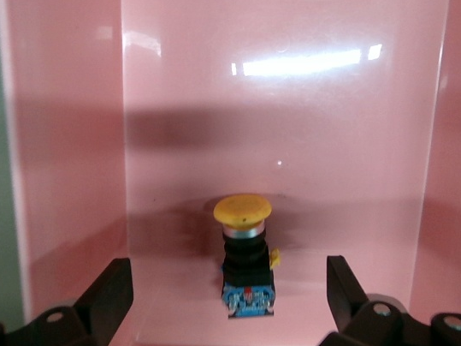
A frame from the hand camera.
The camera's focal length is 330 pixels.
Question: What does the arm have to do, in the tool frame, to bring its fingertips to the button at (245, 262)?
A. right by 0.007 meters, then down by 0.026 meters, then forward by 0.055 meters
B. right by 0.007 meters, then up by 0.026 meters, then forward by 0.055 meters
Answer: A

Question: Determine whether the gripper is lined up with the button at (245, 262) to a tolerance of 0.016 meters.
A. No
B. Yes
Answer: A

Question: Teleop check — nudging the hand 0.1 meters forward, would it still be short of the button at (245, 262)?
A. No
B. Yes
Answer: A

